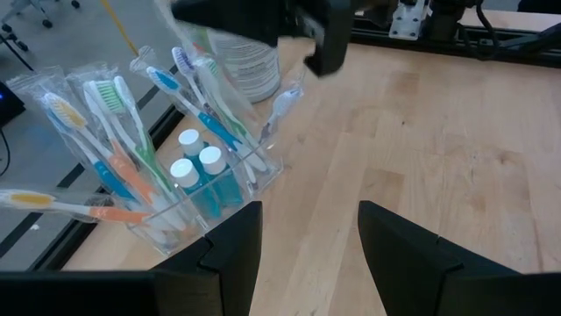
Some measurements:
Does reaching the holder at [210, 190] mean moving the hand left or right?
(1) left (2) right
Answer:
1
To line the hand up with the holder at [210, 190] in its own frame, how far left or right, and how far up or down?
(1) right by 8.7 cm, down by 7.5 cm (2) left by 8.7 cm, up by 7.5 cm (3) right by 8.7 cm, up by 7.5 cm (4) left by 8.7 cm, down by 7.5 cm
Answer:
4
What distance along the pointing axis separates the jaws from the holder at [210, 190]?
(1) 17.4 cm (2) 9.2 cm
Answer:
1
